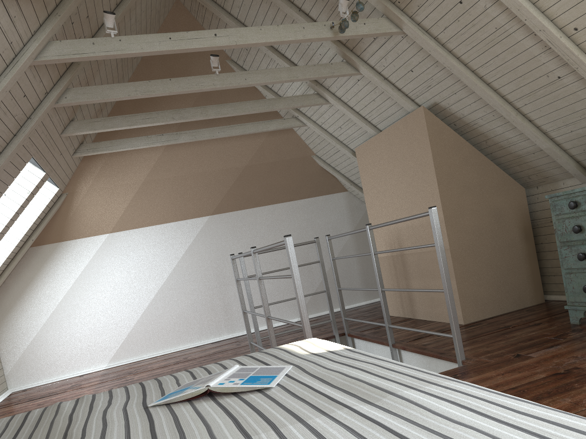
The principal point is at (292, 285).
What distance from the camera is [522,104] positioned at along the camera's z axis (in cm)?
302

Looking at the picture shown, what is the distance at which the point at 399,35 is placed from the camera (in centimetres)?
305

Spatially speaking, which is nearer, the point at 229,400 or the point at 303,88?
the point at 229,400

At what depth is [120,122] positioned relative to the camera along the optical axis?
363cm

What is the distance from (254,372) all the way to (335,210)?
15.1 ft

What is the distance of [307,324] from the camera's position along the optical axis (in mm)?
2407

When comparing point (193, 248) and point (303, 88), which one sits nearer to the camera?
point (303, 88)

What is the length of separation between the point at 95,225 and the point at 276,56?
7.70 ft

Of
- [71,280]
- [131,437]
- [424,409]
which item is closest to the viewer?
[424,409]

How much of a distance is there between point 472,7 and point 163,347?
394 centimetres

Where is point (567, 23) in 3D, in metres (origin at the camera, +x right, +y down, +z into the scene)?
(1.30, -1.24, 2.39)

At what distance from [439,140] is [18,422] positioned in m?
3.09

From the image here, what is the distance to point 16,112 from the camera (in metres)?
2.67

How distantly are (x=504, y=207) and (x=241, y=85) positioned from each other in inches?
79.9

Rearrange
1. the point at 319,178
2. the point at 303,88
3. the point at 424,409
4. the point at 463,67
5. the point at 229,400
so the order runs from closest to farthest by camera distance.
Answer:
the point at 424,409 < the point at 229,400 < the point at 463,67 < the point at 303,88 < the point at 319,178

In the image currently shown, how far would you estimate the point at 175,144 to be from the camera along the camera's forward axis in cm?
466

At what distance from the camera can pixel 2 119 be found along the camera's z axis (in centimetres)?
257

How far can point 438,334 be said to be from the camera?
281 centimetres

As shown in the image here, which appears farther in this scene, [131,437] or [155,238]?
[155,238]

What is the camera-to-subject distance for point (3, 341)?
4.69 meters

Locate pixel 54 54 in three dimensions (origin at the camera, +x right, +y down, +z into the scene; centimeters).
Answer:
(-114, -110, 241)

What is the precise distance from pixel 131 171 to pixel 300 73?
6.68ft

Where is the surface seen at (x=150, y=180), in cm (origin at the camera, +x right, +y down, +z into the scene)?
(-136, -99, 478)
